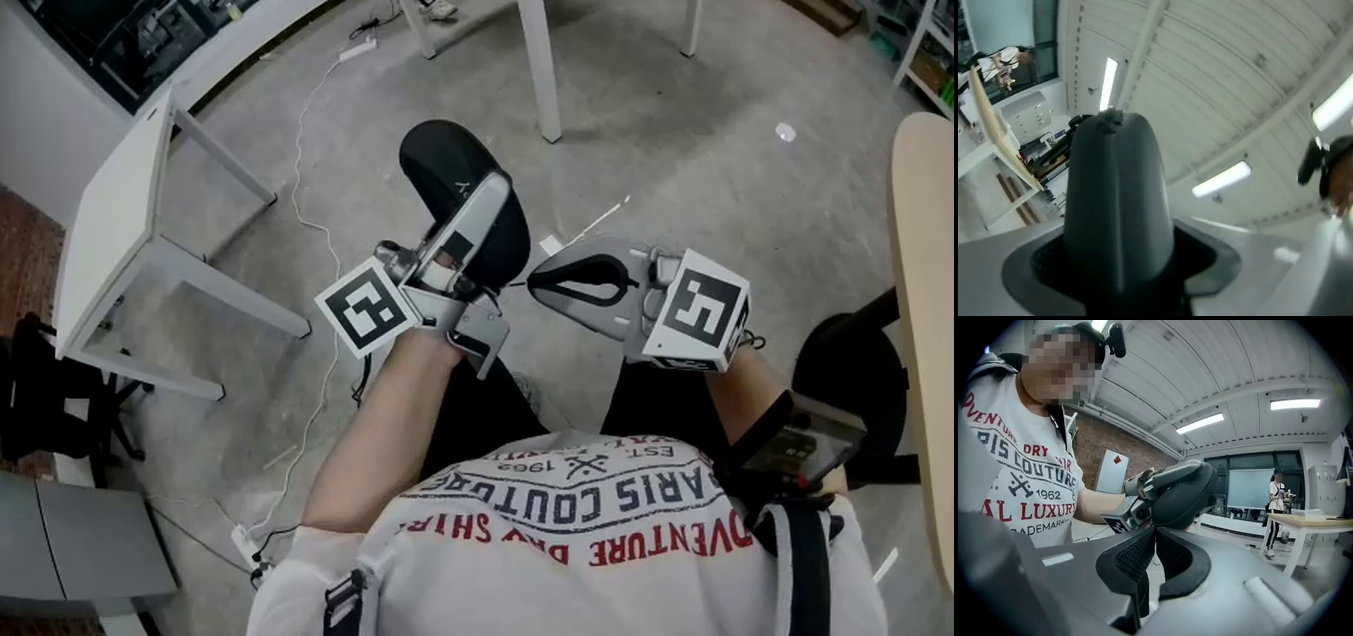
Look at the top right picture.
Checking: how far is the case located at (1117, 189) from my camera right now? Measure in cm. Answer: 7.3cm from the camera.
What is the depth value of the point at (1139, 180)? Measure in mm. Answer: That's 80mm.
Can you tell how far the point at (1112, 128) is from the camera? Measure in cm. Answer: Roughly 8.3cm.
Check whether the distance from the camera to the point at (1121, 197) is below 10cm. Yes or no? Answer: yes
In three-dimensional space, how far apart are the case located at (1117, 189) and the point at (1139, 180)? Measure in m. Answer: Around 0.014m.
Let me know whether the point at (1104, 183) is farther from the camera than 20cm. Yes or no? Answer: no
